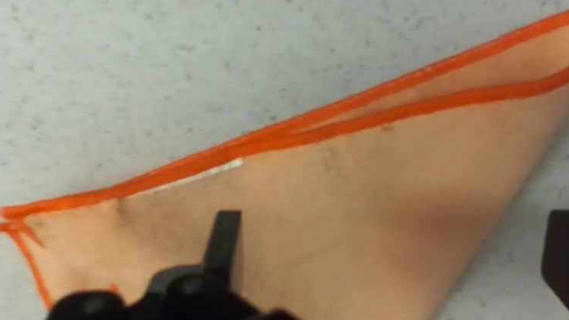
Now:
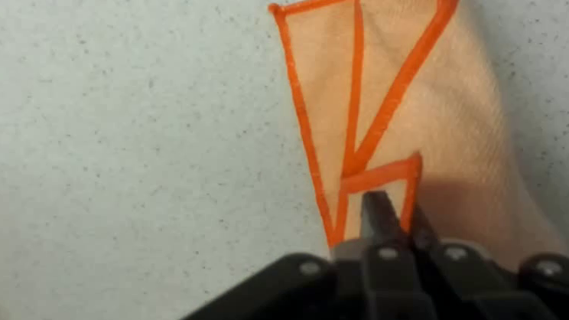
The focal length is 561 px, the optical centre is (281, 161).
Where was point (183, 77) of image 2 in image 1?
out of view
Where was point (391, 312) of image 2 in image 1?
on the gripper
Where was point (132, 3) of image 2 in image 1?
out of view
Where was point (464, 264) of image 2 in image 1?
on the gripper
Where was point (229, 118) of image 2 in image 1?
out of view
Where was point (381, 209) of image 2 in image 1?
on the gripper
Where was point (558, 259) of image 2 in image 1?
on the gripper
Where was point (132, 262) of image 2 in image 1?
out of view
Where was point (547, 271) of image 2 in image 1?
on the gripper
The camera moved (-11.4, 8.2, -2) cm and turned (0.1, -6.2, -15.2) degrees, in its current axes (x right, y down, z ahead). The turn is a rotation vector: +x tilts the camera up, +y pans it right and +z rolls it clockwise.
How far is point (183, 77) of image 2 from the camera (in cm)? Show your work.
Same point in image 1: out of view, so can't triangulate
Depth ≈ 33.2 cm
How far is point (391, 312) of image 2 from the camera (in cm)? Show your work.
Same point in image 1: it moves with the camera, so can't triangulate
Depth ≈ 9.9 cm
